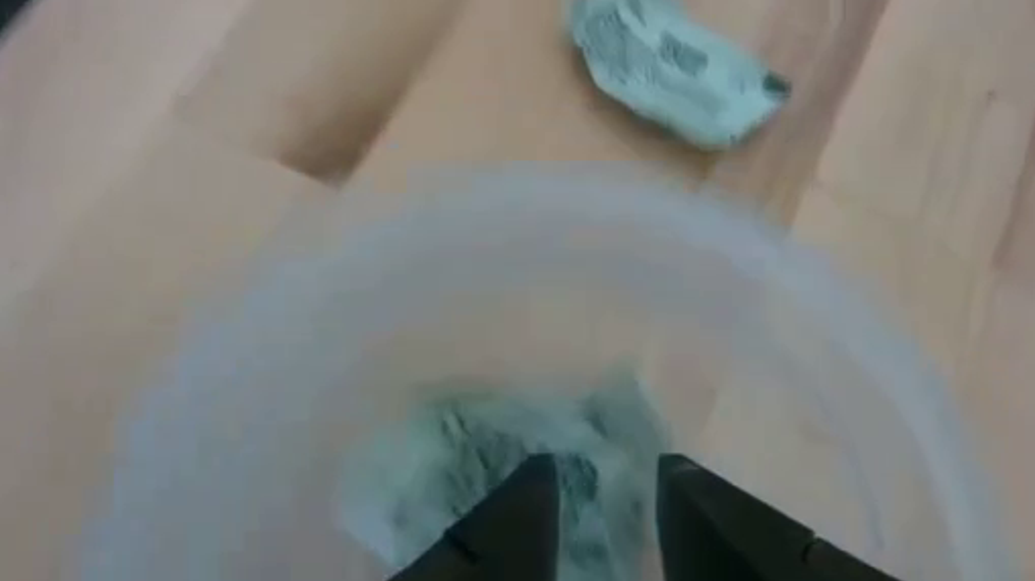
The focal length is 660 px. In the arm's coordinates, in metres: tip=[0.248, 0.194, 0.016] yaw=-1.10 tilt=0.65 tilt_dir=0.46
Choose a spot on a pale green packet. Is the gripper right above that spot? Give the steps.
Pale green packet: pixel (476, 476)
Going straight down, the gripper lands at: (596, 493)
Offset right in the image ≈ -0.023 m
Offset up in the image ≈ 0.003 m
Image right, in the arm's axes = (cos(yaw), sin(yaw)) = (cos(-1.10), sin(-1.10)) = (0.454, -0.891)
Image up, in the arm's axes = (-sin(yaw), cos(yaw)) = (0.891, 0.454)
Move = offset right × image right + offset up × image up = -0.023 × (0.454, -0.891) + 0.003 × (0.891, 0.454) = (-0.008, 0.022) m
Goal = tip + move = (0.248, 0.194) + (-0.008, 0.022) = (0.240, 0.216) m
Distance to move = √((-0.008)² + 0.022²) = 0.023 m
Lined up (within 0.02 m)? 0.023 ≥ 0.02, so no
